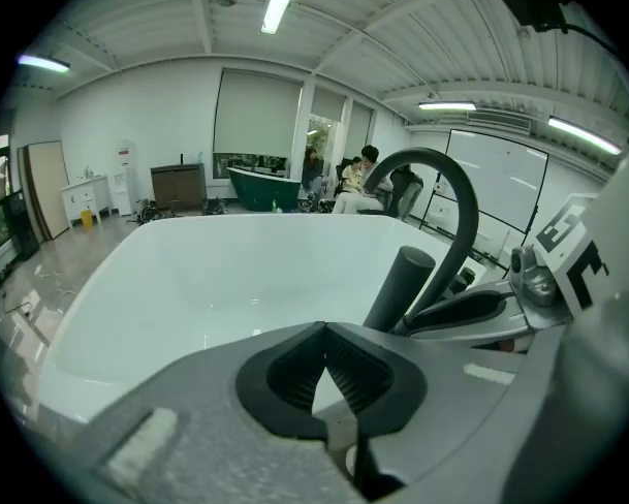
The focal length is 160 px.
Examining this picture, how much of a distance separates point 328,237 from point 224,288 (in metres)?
0.613

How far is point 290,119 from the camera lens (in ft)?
7.799

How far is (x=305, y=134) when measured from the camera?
2.555 metres

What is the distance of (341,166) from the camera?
118.79 inches

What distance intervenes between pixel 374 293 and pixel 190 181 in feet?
8.716

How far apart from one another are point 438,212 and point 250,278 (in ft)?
13.544

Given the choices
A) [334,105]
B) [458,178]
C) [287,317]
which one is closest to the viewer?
[458,178]

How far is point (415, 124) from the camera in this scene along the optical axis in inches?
115.93

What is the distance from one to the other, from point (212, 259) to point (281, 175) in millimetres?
2839

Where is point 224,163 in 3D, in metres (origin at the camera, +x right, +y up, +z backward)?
(-1.645, 1.588, -2.393)

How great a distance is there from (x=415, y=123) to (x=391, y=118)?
753 mm

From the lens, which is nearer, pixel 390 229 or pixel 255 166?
pixel 390 229

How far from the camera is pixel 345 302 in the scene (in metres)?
0.873

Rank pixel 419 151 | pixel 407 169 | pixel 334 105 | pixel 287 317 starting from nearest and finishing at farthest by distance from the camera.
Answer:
pixel 419 151
pixel 287 317
pixel 407 169
pixel 334 105

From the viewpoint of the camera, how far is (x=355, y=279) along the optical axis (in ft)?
3.365

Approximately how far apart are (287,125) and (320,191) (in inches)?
56.63

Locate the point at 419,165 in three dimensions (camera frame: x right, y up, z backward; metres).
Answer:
(2.818, 2.332, -3.347)

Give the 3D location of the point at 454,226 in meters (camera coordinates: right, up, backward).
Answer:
(3.256, 0.580, -2.818)

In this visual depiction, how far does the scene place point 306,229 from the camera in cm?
79.3

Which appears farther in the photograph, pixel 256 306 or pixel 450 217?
pixel 450 217

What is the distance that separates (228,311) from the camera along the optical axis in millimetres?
711

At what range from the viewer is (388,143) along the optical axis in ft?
10.532

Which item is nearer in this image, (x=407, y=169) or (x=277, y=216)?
(x=277, y=216)
